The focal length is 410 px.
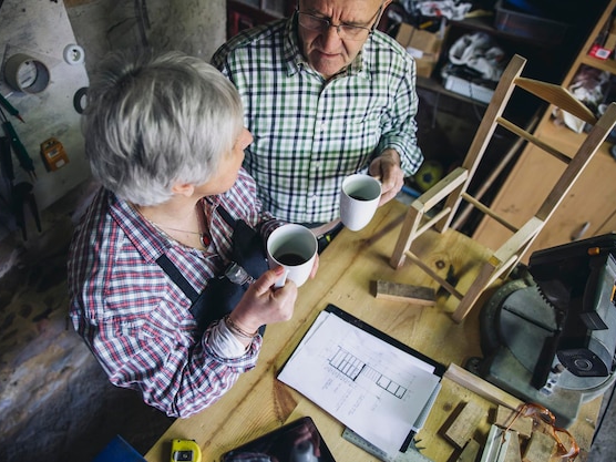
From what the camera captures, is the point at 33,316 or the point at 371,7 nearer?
the point at 371,7

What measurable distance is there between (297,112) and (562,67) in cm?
205

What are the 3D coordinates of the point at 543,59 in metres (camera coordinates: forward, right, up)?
(2.67, 1.50, 1.10)

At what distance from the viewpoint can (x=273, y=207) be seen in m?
1.77

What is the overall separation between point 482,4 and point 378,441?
2838mm

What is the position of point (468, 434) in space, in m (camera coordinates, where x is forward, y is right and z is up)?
(1.15, 0.44, -0.56)

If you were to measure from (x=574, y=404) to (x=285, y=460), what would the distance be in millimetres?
834

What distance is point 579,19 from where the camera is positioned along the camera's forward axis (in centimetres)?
244

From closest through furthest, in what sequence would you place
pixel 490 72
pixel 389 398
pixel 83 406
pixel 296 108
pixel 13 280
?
pixel 389 398
pixel 296 108
pixel 13 280
pixel 83 406
pixel 490 72

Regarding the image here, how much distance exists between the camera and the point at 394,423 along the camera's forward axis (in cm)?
115

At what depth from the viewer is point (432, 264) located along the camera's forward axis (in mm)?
1564

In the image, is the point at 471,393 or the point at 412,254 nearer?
the point at 471,393

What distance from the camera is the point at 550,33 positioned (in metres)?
2.49

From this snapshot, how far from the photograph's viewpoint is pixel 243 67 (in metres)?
1.42

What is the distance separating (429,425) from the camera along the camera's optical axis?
117 centimetres

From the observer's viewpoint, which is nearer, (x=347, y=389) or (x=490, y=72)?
(x=347, y=389)

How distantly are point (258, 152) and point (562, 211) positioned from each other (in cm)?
211

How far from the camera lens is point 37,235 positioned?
73.3 inches

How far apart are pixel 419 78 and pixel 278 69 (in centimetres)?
185

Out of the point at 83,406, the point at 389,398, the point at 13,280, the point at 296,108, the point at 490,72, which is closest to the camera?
the point at 389,398

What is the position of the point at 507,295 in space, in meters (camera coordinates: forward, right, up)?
(1.42, 0.68, -0.22)

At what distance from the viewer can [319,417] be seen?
1.16m

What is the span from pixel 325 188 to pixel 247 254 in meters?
0.55
